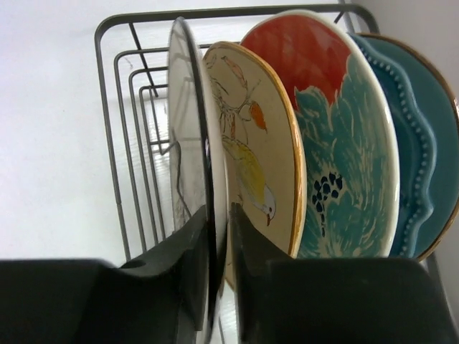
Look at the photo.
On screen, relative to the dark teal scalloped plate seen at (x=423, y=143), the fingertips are lower.
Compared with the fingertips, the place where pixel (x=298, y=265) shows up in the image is lower.
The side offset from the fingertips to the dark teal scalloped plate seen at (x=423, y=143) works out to 10.8 centimeters to the right.
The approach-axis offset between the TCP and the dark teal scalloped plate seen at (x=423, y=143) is 2.7 centimeters.
